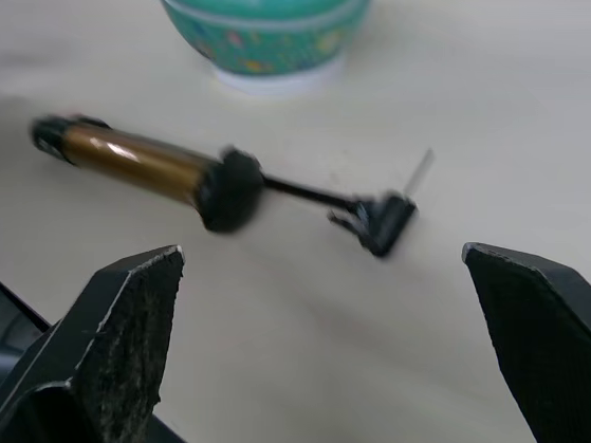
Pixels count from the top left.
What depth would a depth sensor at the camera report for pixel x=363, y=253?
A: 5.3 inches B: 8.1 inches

B: 8.1 inches

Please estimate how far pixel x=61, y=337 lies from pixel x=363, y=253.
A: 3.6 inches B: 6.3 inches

B: 6.3 inches

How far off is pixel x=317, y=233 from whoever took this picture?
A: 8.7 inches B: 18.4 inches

A: 8.7 inches

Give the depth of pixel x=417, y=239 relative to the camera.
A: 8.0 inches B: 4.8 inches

A: 8.0 inches

